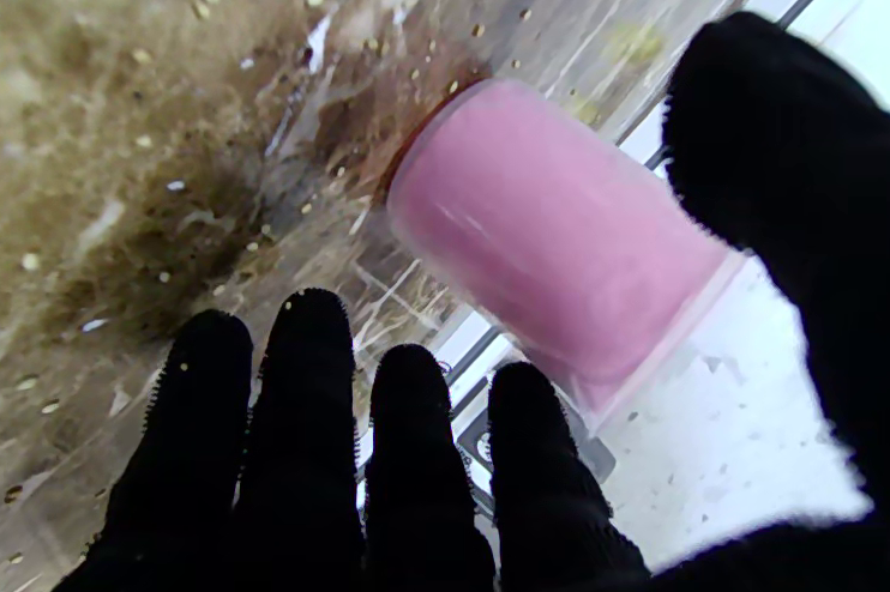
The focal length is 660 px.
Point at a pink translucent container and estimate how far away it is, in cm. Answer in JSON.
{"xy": [541, 221], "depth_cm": 16.0}
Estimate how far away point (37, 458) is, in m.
0.139
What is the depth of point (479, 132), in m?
0.171
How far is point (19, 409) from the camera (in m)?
0.122
